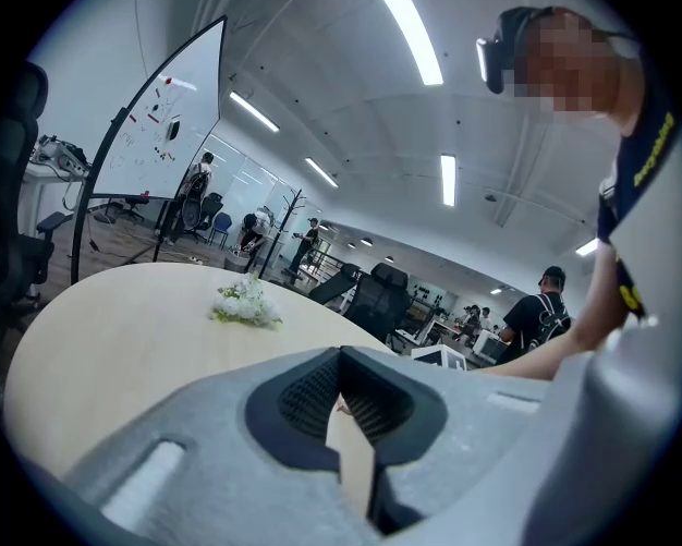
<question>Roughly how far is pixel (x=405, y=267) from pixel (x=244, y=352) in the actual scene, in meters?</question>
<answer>4.990</answer>
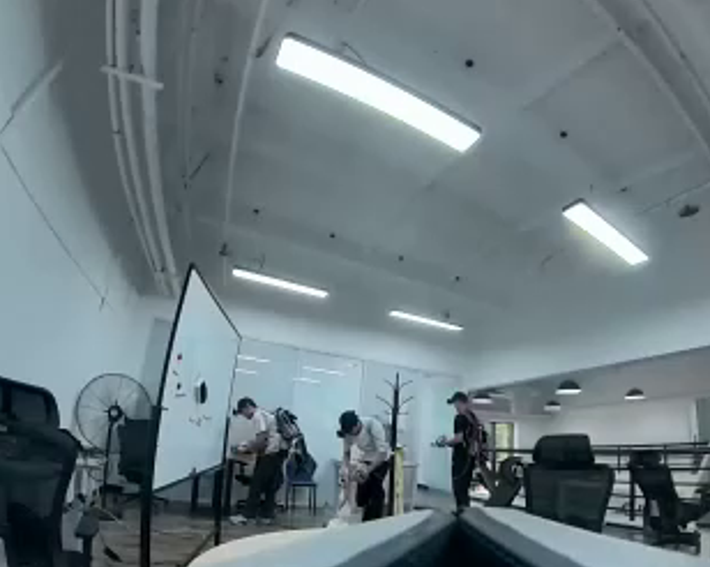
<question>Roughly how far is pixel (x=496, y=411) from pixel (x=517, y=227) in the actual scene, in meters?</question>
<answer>3.278</answer>
